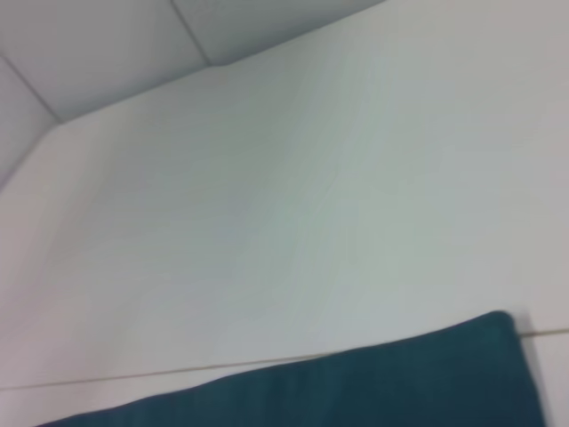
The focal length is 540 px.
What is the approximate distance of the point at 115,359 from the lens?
48.6 centimetres

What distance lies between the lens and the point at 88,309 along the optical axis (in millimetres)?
563

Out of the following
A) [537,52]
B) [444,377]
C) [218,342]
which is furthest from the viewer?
[537,52]

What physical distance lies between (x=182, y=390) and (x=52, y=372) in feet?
0.54

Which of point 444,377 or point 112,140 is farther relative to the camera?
point 112,140

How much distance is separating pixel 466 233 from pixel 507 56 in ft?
0.79

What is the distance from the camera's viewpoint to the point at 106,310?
21.56 inches

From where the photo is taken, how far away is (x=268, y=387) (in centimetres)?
38.9

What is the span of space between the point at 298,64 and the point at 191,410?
516 mm

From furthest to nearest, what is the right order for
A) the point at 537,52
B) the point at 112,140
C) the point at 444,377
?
the point at 112,140 → the point at 537,52 → the point at 444,377

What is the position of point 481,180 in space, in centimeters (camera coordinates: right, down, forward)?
(15.7, -2.9, 44.3)

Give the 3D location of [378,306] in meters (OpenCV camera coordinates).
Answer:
(0.065, 0.067, 0.397)

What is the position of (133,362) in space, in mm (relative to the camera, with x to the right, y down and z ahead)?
(-136, 128, 473)

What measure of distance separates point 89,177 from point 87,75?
24.7cm

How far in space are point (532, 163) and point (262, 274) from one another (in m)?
0.24

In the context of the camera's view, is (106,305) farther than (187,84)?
No

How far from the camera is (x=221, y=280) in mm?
500

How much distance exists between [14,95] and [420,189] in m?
0.82

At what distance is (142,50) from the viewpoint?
35.31 inches

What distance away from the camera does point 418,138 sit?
521mm

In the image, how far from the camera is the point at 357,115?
23.61 inches

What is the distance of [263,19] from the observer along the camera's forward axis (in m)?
0.82

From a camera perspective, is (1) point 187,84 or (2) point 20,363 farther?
(1) point 187,84
